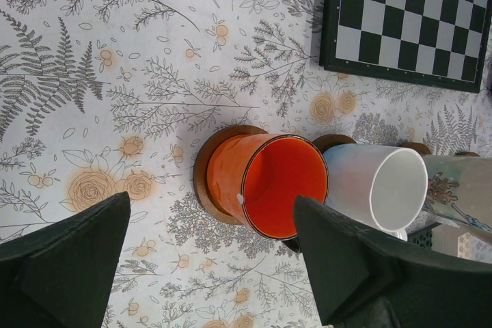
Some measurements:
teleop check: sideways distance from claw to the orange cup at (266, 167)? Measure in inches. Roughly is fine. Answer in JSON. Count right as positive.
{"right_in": 2}

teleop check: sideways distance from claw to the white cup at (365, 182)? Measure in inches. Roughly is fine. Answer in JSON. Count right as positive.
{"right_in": 6}

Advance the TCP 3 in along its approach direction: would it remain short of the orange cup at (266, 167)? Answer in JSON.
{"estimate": true}

